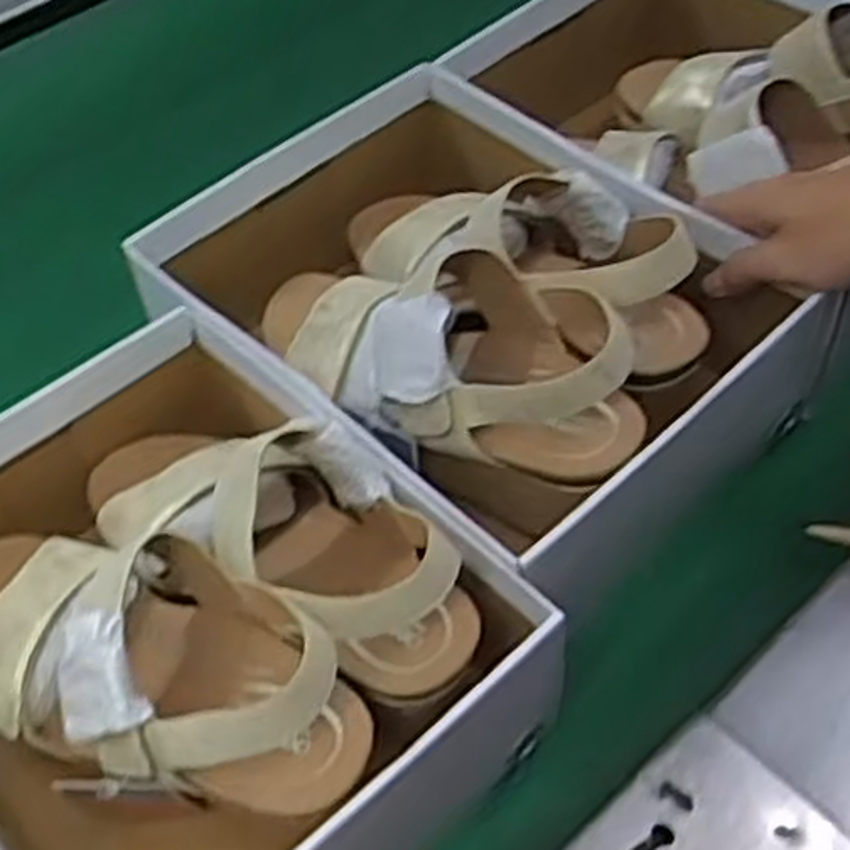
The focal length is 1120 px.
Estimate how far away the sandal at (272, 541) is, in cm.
51.5
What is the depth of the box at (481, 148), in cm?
60.4
